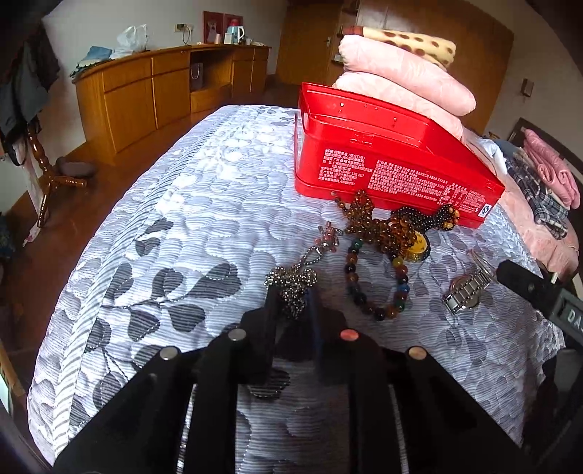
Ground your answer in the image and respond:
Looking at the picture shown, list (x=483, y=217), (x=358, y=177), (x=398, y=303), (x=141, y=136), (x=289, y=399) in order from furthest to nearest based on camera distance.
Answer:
1. (x=141, y=136)
2. (x=483, y=217)
3. (x=358, y=177)
4. (x=398, y=303)
5. (x=289, y=399)

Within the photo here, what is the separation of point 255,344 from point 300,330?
4.7 centimetres

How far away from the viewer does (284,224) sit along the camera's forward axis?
0.166 meters

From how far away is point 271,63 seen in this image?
2.978 meters

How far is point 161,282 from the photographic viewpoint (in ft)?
0.388

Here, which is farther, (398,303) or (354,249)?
(354,249)

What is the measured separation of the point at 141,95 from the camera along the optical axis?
3.155 ft

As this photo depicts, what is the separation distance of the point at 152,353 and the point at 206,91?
79.45 inches

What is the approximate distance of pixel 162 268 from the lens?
125 millimetres

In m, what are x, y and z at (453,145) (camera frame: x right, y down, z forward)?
(0.253, -0.149, 0.265)

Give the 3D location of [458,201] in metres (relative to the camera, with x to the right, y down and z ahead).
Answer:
(0.174, -0.040, 0.186)

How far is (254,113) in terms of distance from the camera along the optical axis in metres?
0.336

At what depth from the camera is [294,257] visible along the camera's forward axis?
0.147 meters

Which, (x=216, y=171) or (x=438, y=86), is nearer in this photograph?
(x=216, y=171)

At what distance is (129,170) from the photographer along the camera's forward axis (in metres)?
1.027

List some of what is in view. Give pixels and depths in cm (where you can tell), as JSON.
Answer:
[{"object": "dark bead strand", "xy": [430, 219]}, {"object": "brown bead strand", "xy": [368, 219]}, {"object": "metal watch", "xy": [466, 292], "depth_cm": 13.4}, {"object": "gray leaf-patterned bedspread", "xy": [190, 226], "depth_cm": 15.2}, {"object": "ball chain", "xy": [292, 284]}, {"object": "red tin", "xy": [383, 160], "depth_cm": 16.2}]

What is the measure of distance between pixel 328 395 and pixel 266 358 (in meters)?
0.052
